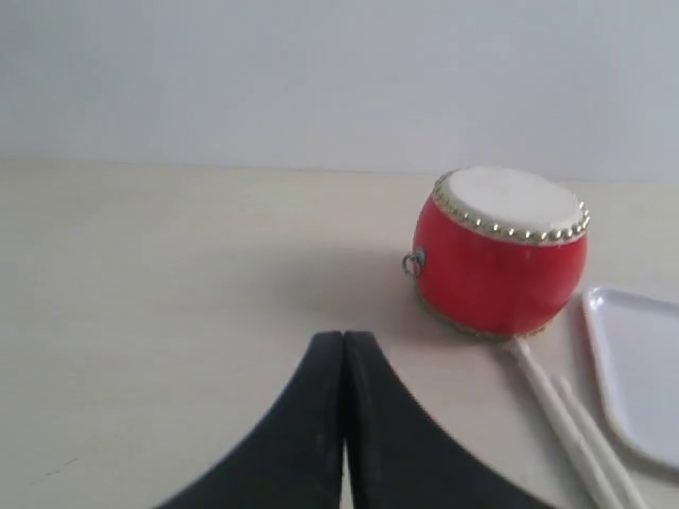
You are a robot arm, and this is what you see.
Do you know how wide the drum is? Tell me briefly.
About 13.4 cm across.
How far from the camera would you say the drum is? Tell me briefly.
I'd estimate 38.3 cm.
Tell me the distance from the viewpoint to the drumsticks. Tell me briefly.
Approximately 35.9 cm.
